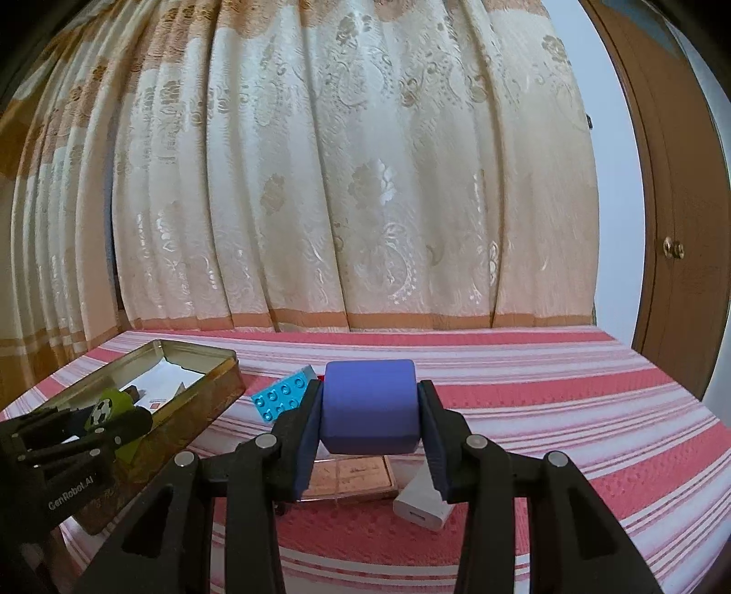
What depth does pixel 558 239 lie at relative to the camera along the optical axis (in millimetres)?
417

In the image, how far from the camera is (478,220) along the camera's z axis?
424 millimetres

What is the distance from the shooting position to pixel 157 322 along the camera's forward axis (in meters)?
0.555

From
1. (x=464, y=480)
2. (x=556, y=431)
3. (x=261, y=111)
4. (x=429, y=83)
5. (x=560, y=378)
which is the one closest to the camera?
(x=464, y=480)

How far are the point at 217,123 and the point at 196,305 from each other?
1.260 feet

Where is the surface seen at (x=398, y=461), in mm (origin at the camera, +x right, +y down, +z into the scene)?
(25, 124, 214)

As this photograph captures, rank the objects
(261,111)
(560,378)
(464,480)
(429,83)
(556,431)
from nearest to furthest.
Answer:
(464,480) → (556,431) → (560,378) → (429,83) → (261,111)

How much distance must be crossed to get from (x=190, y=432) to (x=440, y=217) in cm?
47.3

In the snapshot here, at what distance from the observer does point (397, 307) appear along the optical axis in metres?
0.503

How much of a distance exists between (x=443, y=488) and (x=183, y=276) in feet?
2.092

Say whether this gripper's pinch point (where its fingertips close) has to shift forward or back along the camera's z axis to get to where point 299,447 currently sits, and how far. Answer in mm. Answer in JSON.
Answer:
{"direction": "back", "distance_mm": 54}

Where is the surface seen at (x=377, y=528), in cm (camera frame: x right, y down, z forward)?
(0.6, 14.4, 15.0)

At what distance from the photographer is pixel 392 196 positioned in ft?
1.423

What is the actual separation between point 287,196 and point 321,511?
45.6 cm

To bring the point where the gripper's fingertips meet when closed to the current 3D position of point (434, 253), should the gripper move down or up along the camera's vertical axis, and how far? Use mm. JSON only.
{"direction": "up", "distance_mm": 144}

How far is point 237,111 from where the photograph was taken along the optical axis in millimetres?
410

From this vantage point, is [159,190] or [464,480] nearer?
[464,480]

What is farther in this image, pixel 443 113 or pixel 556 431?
pixel 443 113

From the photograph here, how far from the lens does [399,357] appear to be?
40.7 cm

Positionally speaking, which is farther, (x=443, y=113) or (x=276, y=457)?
(x=443, y=113)

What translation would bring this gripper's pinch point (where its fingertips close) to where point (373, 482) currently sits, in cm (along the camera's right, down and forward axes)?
(0.2, 8.2, 4.5)

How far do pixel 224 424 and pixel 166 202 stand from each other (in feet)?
1.670

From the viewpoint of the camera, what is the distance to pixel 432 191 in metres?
0.438

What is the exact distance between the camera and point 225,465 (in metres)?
0.067

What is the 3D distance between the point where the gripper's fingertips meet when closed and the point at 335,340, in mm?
355

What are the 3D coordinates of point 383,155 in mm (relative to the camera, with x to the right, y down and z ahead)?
(23, -264, 410)

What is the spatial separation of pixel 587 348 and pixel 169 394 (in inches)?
24.24
